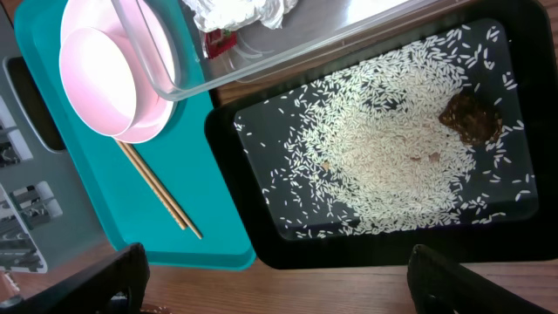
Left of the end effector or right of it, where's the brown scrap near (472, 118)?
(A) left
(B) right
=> B
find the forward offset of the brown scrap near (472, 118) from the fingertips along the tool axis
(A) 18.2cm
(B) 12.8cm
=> B
